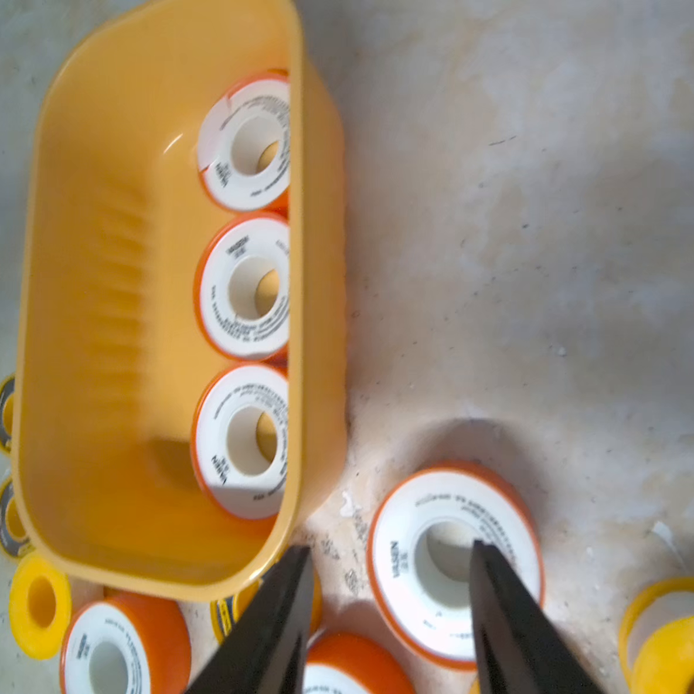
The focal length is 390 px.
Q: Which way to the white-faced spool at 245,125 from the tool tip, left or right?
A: left
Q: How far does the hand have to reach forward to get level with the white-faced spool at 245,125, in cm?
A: 17.5
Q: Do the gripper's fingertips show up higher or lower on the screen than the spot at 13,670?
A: higher
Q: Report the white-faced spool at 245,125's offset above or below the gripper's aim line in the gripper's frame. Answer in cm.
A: up by 9.2
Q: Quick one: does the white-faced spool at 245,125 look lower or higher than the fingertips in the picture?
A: higher
